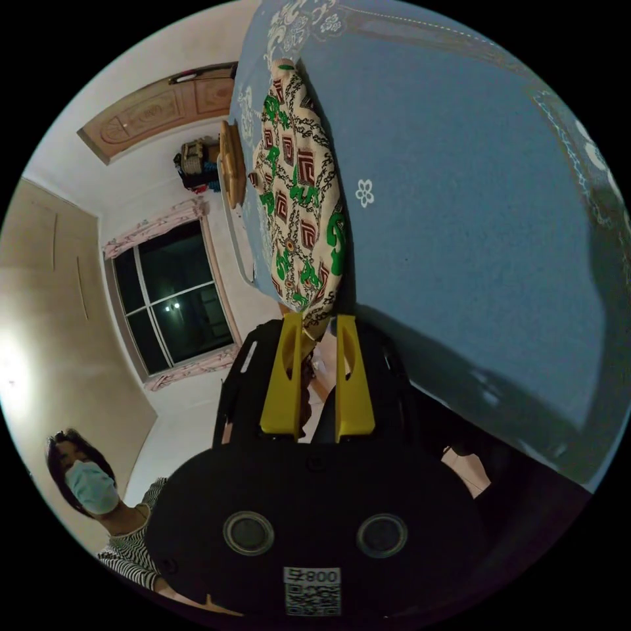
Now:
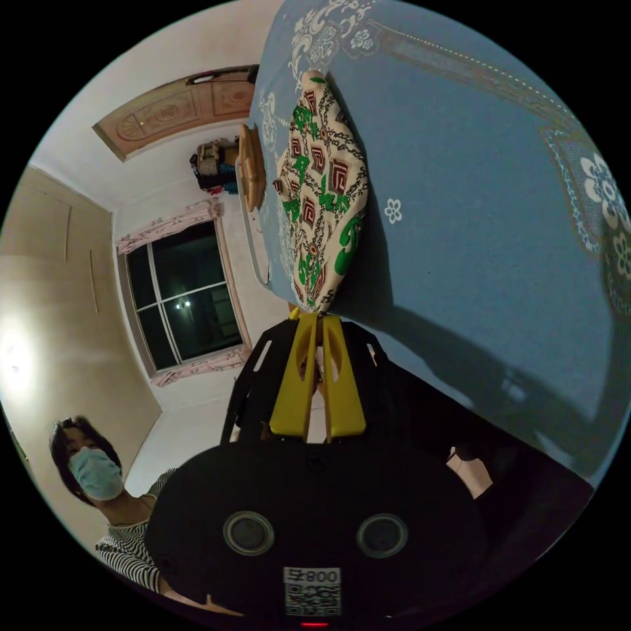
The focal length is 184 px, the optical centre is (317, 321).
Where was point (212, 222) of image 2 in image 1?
[198, 221]
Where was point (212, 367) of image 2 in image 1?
[204, 369]
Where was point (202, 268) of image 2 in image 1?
[189, 268]
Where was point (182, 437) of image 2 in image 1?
[178, 441]
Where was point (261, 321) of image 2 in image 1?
[251, 319]
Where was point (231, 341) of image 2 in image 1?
[222, 341]
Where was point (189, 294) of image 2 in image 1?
[178, 296]
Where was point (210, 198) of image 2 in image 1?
[195, 197]
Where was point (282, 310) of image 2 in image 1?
[272, 308]
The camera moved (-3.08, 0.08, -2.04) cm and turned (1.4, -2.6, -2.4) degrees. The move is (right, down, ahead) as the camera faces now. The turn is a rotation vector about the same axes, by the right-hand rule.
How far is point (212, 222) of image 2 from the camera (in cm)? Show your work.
Same point in image 1: (198, 221)
Lens distortion: too large to triangulate
Depth ~ 351.9 cm
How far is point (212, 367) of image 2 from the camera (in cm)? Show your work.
Same point in image 1: (204, 369)
Lens distortion: too large to triangulate
Depth ~ 377.5 cm
